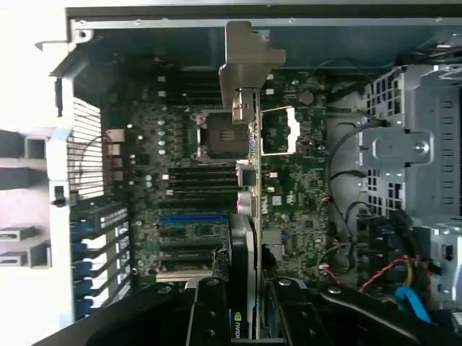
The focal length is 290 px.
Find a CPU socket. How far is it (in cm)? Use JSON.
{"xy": [221, 140], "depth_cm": 40.3}
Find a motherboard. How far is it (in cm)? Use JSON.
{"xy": [182, 154], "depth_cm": 39.9}
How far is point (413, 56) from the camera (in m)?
0.341
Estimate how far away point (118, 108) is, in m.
0.398
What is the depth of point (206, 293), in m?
0.098
